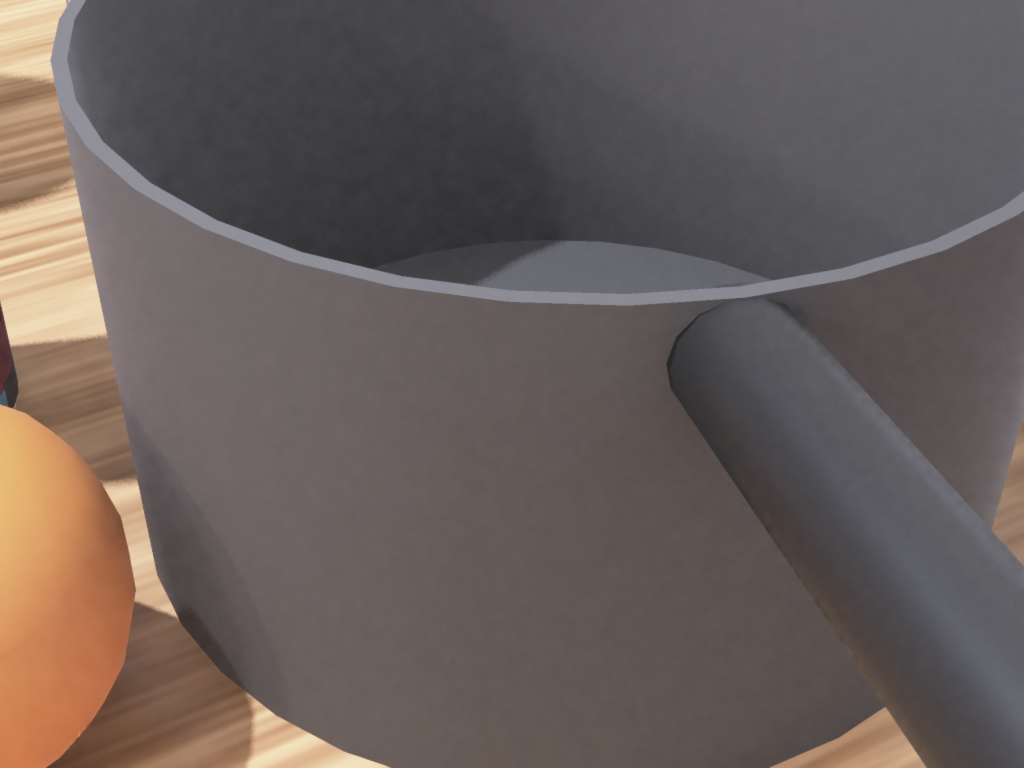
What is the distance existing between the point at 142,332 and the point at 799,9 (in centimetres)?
19.3

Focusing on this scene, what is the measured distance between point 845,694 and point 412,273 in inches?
7.23

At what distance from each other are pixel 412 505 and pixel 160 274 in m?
0.057

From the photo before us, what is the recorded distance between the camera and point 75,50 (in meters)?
0.316

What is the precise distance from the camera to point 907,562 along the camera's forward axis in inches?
7.20

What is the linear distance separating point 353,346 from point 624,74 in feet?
0.652

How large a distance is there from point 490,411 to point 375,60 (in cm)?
18.6

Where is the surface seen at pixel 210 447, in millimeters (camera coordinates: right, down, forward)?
(-53, 11, 293)

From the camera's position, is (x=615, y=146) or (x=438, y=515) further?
(x=615, y=146)

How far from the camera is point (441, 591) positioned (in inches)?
11.18

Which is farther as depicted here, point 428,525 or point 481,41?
point 481,41

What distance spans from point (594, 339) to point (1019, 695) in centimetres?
10.0

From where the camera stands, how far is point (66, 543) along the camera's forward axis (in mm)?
287

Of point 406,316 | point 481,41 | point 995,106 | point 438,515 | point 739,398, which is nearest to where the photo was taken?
point 739,398

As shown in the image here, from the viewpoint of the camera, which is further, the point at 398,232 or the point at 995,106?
the point at 398,232

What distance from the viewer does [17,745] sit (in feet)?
0.930

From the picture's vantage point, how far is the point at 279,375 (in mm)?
268

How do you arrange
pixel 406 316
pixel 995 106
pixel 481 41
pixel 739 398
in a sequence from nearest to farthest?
pixel 739 398 → pixel 406 316 → pixel 995 106 → pixel 481 41

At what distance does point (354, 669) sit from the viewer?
306 millimetres

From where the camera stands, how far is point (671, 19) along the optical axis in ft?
1.381

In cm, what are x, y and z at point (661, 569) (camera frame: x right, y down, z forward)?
(2.5, 3.1, 27.7)

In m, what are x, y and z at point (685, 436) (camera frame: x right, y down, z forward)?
(0.027, 0.008, 0.260)

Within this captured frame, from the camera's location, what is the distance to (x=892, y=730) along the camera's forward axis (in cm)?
32.8
